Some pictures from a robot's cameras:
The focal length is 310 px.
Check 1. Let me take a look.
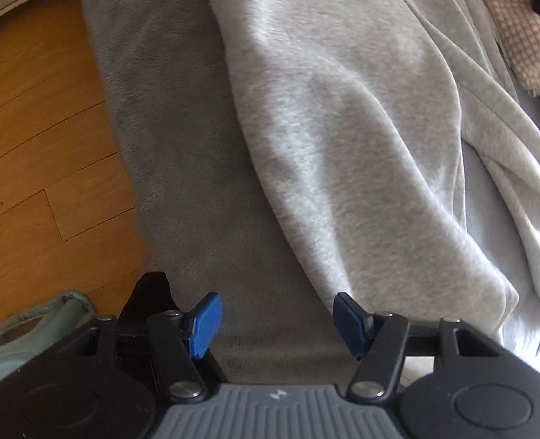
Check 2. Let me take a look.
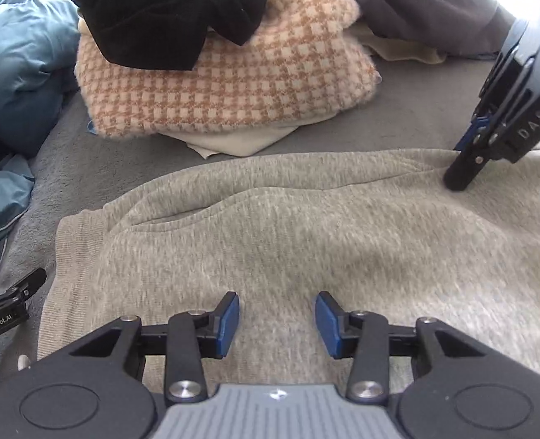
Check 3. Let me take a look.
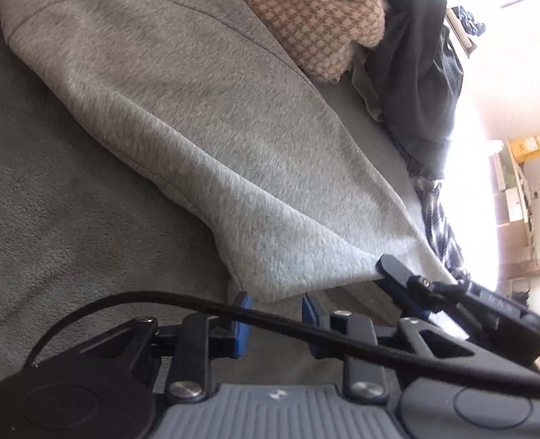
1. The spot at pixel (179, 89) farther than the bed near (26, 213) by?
approx. 2.8 in
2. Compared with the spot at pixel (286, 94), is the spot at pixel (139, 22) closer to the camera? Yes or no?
yes
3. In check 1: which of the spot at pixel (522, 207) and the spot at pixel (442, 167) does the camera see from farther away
the spot at pixel (522, 207)
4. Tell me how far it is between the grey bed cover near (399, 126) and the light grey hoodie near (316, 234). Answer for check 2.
approx. 5.7 in
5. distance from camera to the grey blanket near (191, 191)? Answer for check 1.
approx. 8.0 in
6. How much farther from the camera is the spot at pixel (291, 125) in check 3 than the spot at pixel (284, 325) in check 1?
2.8 in
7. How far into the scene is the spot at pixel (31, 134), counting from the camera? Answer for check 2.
approx. 14.1 in
